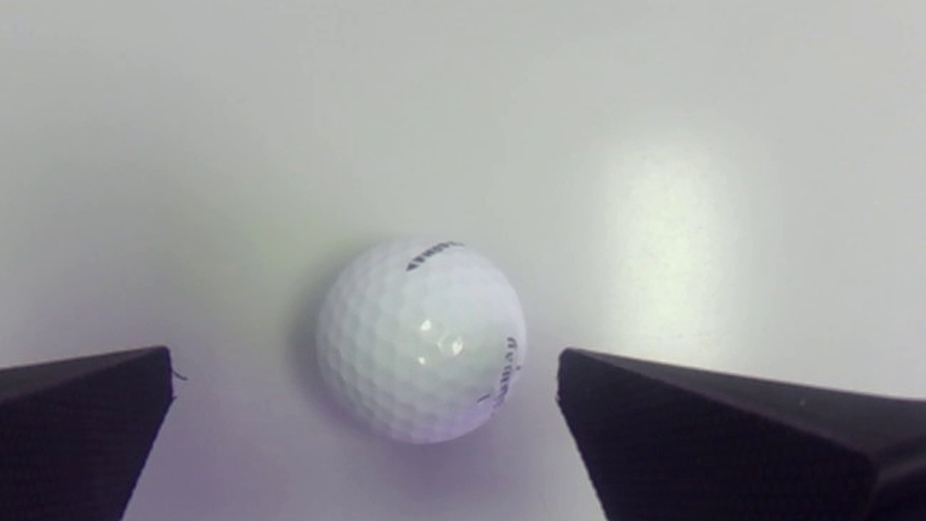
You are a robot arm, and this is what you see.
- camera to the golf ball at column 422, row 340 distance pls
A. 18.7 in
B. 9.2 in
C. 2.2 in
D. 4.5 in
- D
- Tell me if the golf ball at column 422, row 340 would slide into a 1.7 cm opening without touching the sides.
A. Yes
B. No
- B
